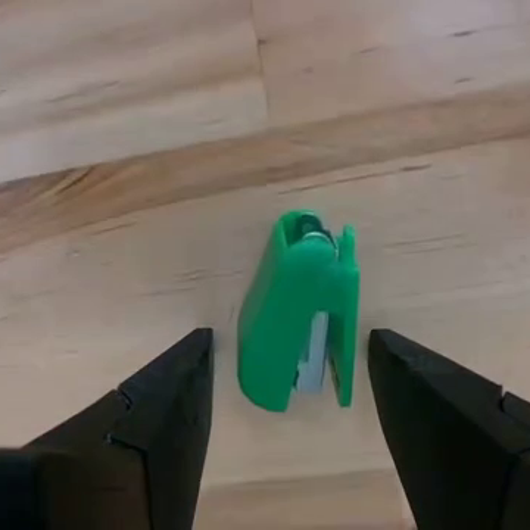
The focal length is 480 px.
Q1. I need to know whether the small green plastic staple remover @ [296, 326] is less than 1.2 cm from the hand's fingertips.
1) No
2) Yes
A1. 1)

